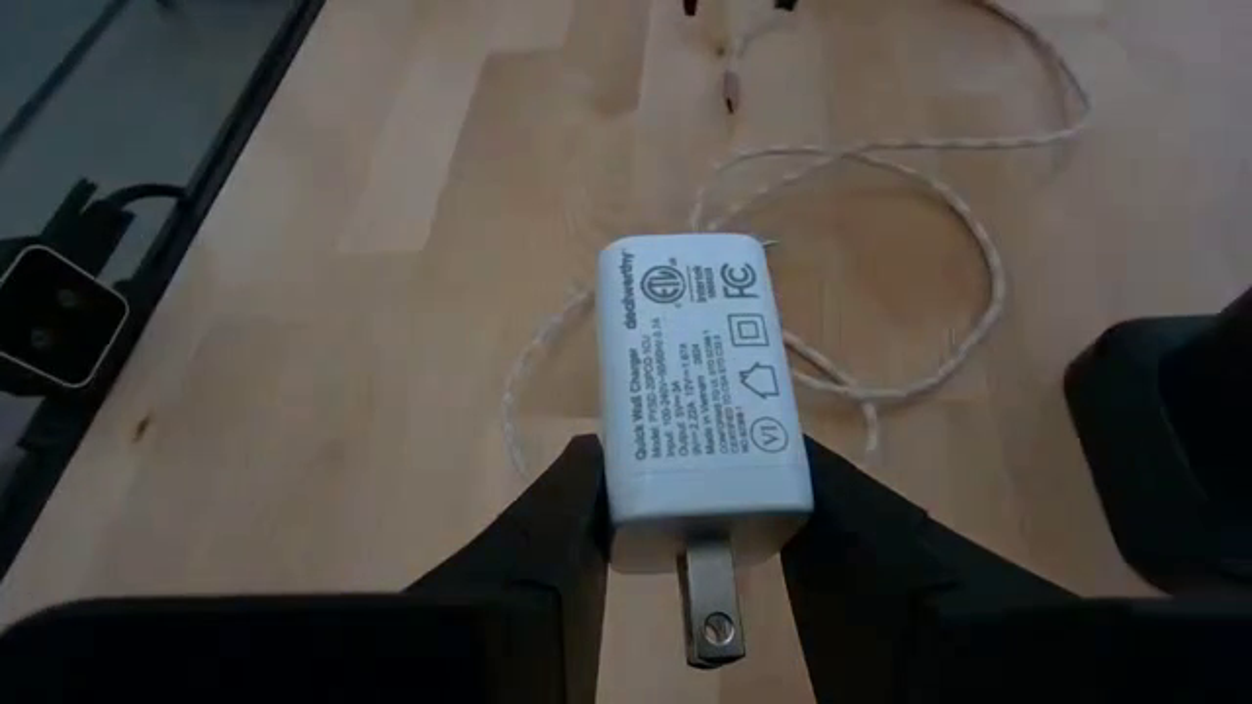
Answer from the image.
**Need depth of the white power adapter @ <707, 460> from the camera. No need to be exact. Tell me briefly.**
About 7 cm from the camera.

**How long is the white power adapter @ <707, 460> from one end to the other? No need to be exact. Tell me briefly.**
I'd say 5 cm.

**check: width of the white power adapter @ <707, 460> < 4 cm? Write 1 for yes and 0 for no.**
1

